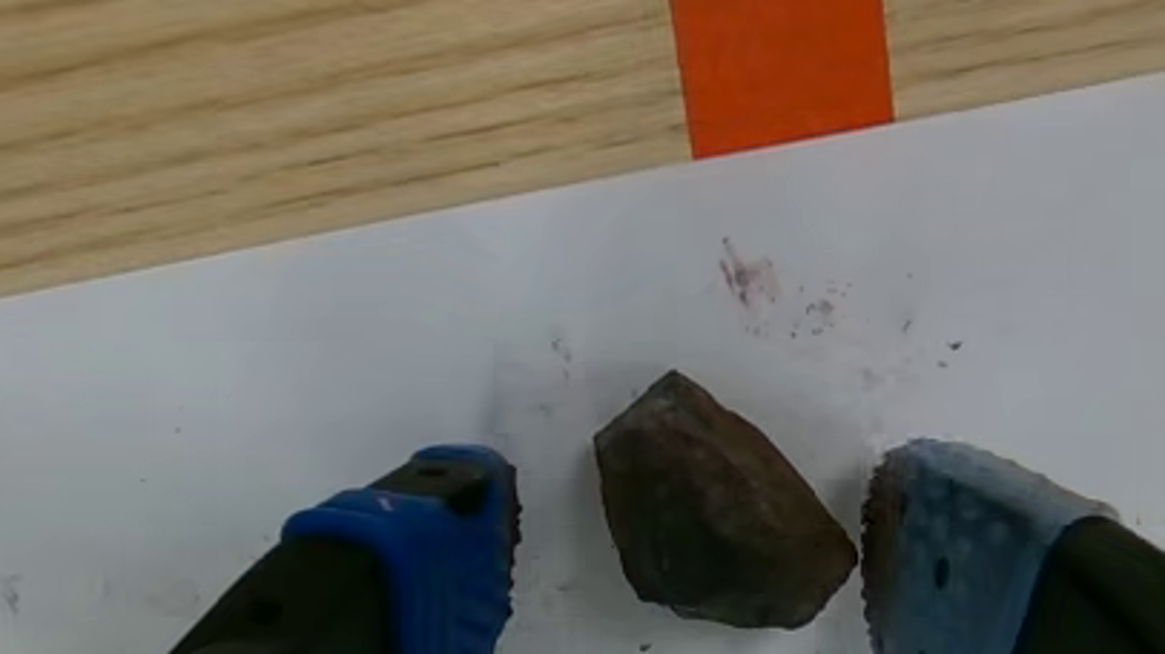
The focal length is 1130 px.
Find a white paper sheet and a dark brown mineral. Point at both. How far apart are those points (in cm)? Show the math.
White paper sheet: at (1157, 250), depth ≈ 11.3 cm
Dark brown mineral: at (718, 506), depth ≈ 10.3 cm
Difference in the image plane ≈ 5.2 cm
Depth difference = 11.3 − 10.3 = 1.0 cm
Distance = √(difference in the image plane² + depth difference²) = √(5.2² + 1.0²) = 5.3 cm
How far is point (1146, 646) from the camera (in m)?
0.090
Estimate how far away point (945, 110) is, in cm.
10.8
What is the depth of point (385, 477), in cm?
12.2
